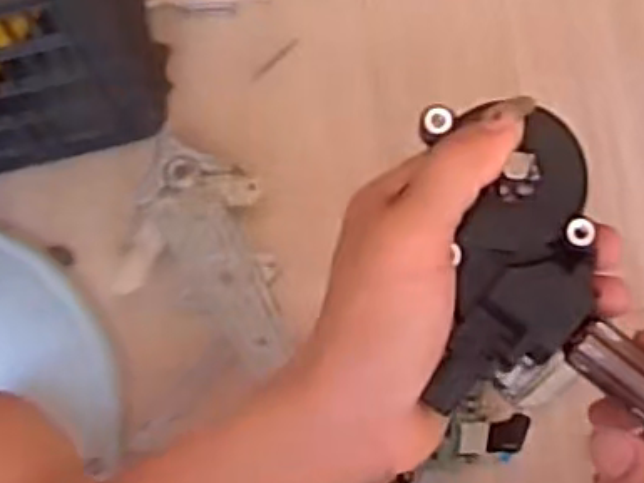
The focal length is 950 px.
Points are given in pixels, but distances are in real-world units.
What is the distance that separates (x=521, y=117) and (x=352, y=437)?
0.419ft

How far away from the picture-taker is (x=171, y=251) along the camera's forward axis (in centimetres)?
89.4

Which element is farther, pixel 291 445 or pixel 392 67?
pixel 392 67

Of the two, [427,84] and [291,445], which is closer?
[291,445]

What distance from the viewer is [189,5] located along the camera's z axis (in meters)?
0.983

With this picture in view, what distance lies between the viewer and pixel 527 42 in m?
0.945

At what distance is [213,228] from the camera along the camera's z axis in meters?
0.892

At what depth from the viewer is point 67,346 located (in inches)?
34.69

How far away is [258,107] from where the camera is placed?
3.122ft

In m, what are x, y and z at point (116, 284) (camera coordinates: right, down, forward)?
(-0.190, 0.042, 0.902)

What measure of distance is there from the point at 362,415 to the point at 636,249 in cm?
62.8

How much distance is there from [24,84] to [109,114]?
0.268 ft

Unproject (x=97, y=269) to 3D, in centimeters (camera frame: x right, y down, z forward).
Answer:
(-20.8, 2.9, 91.1)

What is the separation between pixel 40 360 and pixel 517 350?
63.5cm

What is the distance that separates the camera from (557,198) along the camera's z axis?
13.49 inches

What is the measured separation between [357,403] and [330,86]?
0.660 meters

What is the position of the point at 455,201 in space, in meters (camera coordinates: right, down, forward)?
(0.046, -0.013, 0.329)

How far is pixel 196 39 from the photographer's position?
0.978 meters

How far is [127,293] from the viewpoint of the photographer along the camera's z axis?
2.944ft

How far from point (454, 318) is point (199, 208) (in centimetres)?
58.4
